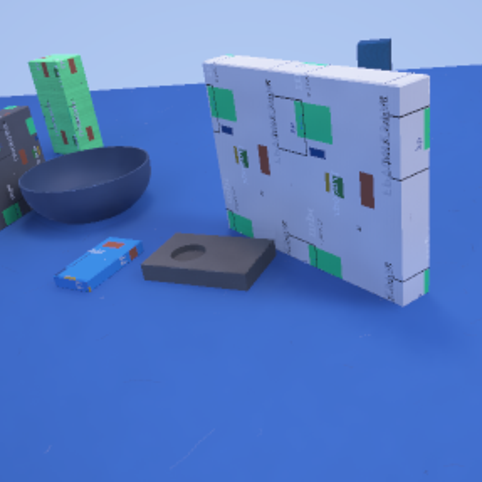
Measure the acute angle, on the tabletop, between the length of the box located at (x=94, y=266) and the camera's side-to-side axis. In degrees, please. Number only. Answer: 61
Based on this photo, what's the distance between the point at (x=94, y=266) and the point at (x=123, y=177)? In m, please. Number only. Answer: 0.089
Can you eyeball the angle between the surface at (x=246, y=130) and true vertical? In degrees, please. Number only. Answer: 0
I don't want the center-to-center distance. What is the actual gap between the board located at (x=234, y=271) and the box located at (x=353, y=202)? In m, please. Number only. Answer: 0.004
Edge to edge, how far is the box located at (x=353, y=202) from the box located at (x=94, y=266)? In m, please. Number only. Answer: 0.057
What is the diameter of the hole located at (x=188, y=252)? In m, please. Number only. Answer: 0.021
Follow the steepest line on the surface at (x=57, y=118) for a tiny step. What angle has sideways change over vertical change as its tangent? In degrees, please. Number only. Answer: 0
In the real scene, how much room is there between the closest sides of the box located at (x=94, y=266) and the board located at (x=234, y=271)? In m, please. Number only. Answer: 0.021
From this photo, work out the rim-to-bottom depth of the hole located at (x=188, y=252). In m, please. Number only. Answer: 0.004
